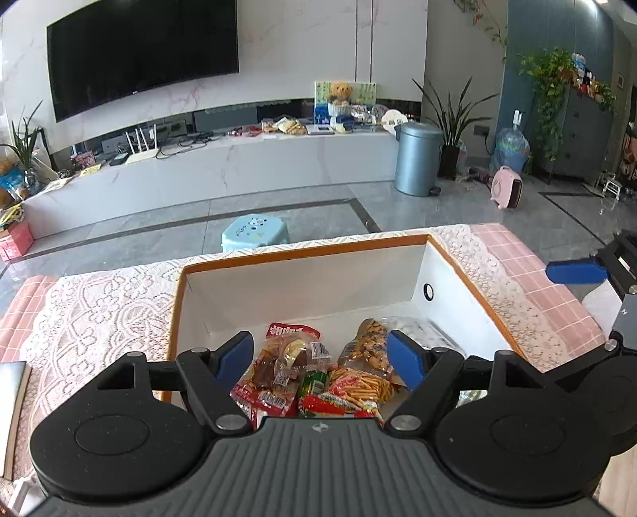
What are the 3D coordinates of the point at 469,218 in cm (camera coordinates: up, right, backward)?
(25.7, 78.7, -143.0)

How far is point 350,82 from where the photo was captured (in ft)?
4.996

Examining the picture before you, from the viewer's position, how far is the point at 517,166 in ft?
6.080

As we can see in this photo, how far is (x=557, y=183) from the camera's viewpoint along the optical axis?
2039 mm

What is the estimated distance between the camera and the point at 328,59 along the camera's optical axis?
1.418m

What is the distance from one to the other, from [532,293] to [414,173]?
1.243m

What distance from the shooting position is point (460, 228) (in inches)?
22.52

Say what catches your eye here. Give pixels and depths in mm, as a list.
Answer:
- white storage box (302, 275): 334 mm

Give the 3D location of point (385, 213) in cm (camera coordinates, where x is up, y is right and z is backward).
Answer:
(25.9, 31.9, -142.7)

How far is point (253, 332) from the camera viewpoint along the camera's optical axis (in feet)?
1.189

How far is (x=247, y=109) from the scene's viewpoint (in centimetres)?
155.1

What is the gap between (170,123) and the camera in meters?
1.427

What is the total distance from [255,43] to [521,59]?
6.469 feet

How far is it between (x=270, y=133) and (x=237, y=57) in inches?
19.32

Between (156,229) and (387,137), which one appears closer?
(156,229)

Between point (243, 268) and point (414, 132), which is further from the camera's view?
point (414, 132)

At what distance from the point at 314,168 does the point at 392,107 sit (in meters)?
0.705

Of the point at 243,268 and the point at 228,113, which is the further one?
the point at 228,113
